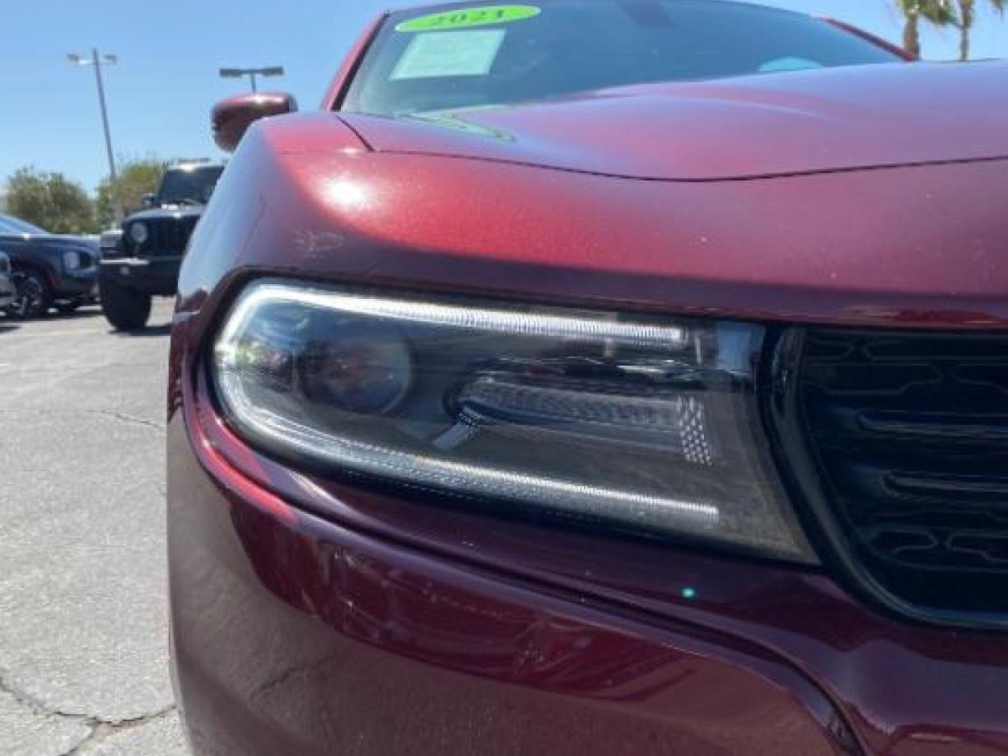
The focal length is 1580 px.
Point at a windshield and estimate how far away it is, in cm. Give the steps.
Location: (585, 47)
Opposite edges: (358, 71), (898, 56)
Size in pixels = √((898 - 358)² + (71 - 56)²) = 540 px
Real size ≈ 132.1 cm
Depth = focal length · real size / size in pixels = 1580 · 132.1 / 540 = 386.5 cm
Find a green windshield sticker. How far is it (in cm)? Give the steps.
Location: (467, 17)
Opposite edges: (394, 25), (542, 10)
Size in pixels = √((542 - 394)² + (25 - 10)²) = 149 px
Real size ≈ 37.6 cm
Depth = focal length · real size / size in pixels = 1580 · 37.6 / 149 = 398.7 cm
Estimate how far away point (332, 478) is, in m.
2.28
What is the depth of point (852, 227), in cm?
224.5
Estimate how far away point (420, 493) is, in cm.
226.2
